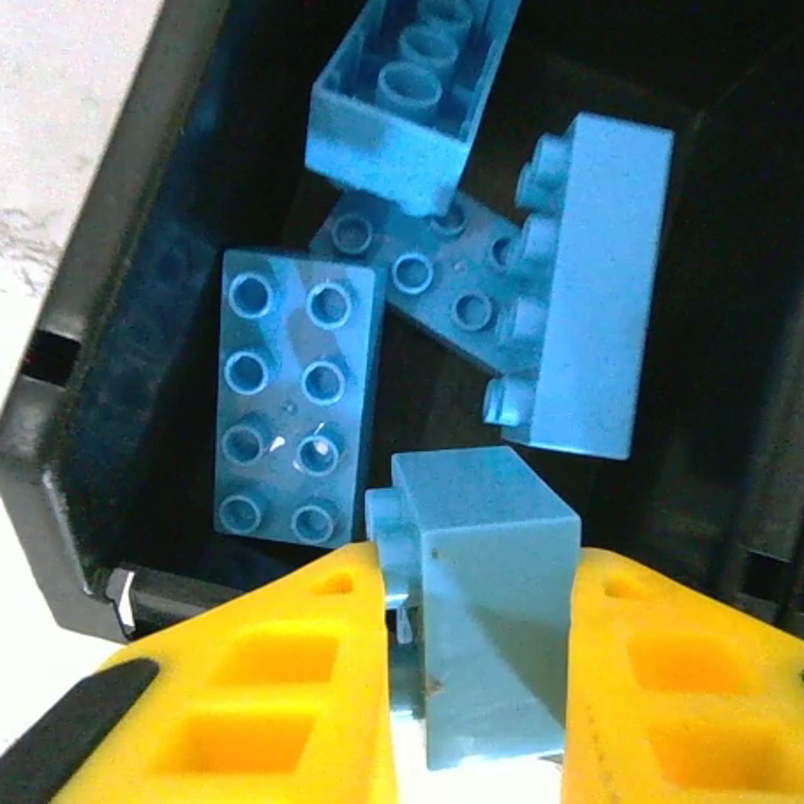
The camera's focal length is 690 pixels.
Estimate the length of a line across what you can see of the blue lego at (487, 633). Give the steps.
Physical size ≈ 4.2 cm
Opposite edges: (465, 449), (502, 759)
Size in pixels = √((502 − 465)² + (759 − 449)²) = 312 px
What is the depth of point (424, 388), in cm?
18.0
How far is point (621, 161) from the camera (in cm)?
13.0
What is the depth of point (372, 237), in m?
0.16
